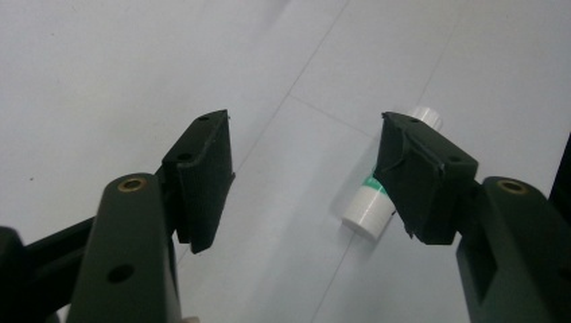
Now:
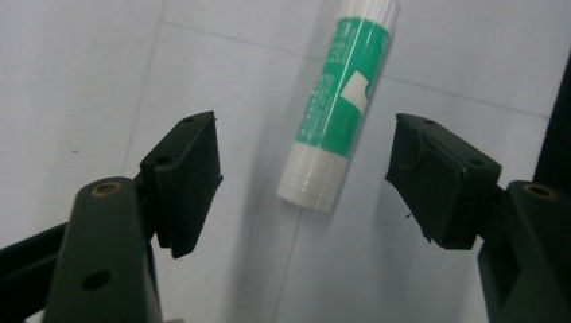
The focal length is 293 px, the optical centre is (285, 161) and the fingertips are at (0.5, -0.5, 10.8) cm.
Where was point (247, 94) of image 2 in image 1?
[330, 152]
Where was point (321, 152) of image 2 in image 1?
[379, 194]
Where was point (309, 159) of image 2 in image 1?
[371, 197]
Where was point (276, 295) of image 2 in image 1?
[318, 301]
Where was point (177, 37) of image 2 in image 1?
[294, 106]
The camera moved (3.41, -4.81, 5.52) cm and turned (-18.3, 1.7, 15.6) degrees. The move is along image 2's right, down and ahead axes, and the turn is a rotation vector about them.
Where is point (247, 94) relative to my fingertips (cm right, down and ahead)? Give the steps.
Match in image 1: (330, 152)
Lens distortion: small
Without the rotation = (330, 152) rotated by (18.3, -1.7, -15.6) degrees = (306, 44)
Shift in x = 306 − 247 = 59 px
Pixels from centre = 306 − 285 = 21 px
Depth = (focal length × move right − pixels from centre × move ahead) ÷ shift = (293 × 3.41 − 21 × 5.52) ÷ 59 = (999.13 − 115.92) ÷ 59 = 883.21 ÷ 59 = 15.0 cm
Right of the camera = (x − centre x) × depth ÷ focal length = (247 − 285) × 15.0 ÷ 293 = -1.9 cm
Down from the camera = (y − centre y) × depth ÷ focal length = (94 − 161) × 15.0 ÷ 293 = -3.4 cm
From the fingertips = (right, down, depth) − fingertips = (-1.9, -3.4, 15.0) − (0.5, -0.5, 10.8) = (-2.4, -2.9, 4.2) cm
Would closing now pinch that exact spot? no
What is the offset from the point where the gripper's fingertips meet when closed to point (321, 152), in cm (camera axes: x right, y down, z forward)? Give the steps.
Match in image 1: (379, 194)
Lens distortion: small
Without the rotation = (379, 194) rotated by (18.3, -1.7, -15.6) degrees = (365, 74)
Shift in y = 74 − 152 = -78 px
Pixels from centre = 74 − 161 = -87 px
Depth = (focal length × move down − pixels from centre × move ahead) ÷ shift = (293 × (-4.81) − (-87) × 5.52) ÷ (-78) = (-1409.33 − (-480.24)) ÷ (-78) = -929.09 ÷ (-78) = 11.9 cm
Right of the camera = (x − centre x) × depth ÷ focal length = (321 − 285) × 11.9 ÷ 293 = 1.5 cm
Down from the camera = (y − centre y) × depth ÷ focal length = (152 − 161) × 11.9 ÷ 293 = -0.4 cm
From the fingertips = (right, down, depth) − fingertips = (1.5, -0.4, 11.9) − (0.5, -0.5, 10.8) = (1.0, 0.1, 1.1) cm
Would closing now pinch that exact spot? maybe
